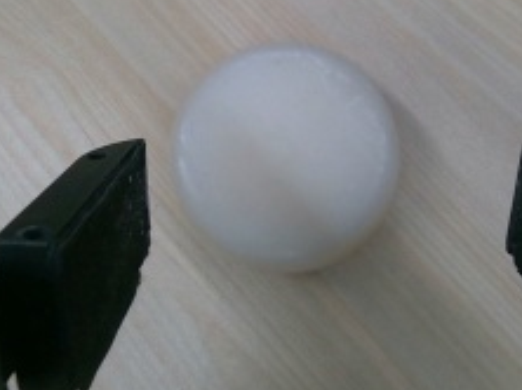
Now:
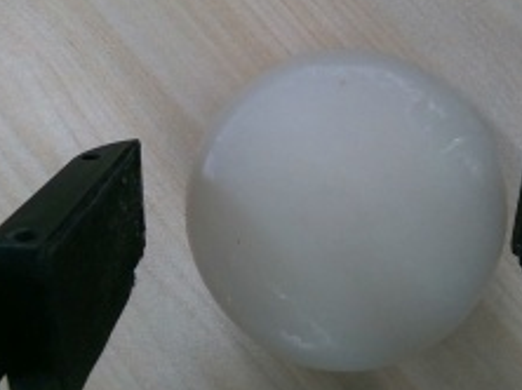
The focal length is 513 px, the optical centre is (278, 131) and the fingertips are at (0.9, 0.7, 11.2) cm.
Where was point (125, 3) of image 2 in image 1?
[122, 27]
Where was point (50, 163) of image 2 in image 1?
[64, 150]
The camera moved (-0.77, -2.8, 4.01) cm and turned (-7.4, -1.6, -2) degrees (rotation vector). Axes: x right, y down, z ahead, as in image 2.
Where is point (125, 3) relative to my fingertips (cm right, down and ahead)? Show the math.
In image 1: (122, 27)
Lens distortion: small
With the camera's turn undone = (122, 27) rotated by (7.4, 1.6, 2) degrees = (137, -48)
Disparity in y = -48 - 3 = -51 px
Pixels from centre = -48 - 131 = -179 px
Depth = (focal length × move down - pixels from centre × move ahead) / disparity = (513 × (-2.8) - (-179) × 4.01) / (-51) = (-1436.4 - (-717.79)) / (-51) = -718.61 / (-51) = 14.1 cm
Right of the camera = (x - centre x) × depth / focal length = (125 - 278) × 14.1 / 513 = -4.2 cm
Down from the camera = (y - centre y) × depth / focal length = (3 - 131) × 14.1 / 513 = -3.5 cm
Offset = (right, down, depth) - fingertips = (-4.2, -3.5, 14.1) - (0.9, 0.7, 11.2) = (-5.1, -4.2, 2.9) cm
Between the fingers? no
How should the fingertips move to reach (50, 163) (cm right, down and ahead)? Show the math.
In image 1: (64, 150)
Lens distortion: small
With the camera's turn undone = (64, 150) rotated by (7.4, 1.6, 2) degrees = (80, 77)
Disparity in y = 77 - 163 = -86 px
Pixels from centre = 77 - 131 = -54 px
Depth = (focal length × move down - pixels from centre × move ahead) / disparity = (513 × (-2.8) - (-54) × 4.01) / (-86) = (-1436.4 - (-216.54)) / (-86) = -1219.86 / (-86) = 14.2 cm
Right of the camera = (x - centre x) × depth / focal length = (50 - 278) × 14.2 / 513 = -6.3 cm
Down from the camera = (y - centre y) × depth / focal length = (163 - 131) × 14.2 / 513 = 0.9 cm
Offset = (right, down, depth) - fingertips = (-6.3, 0.9, 14.2) - (0.9, 0.7, 11.2) = (-7.2, 0.2, 3.0) cm
Between the fingers? no
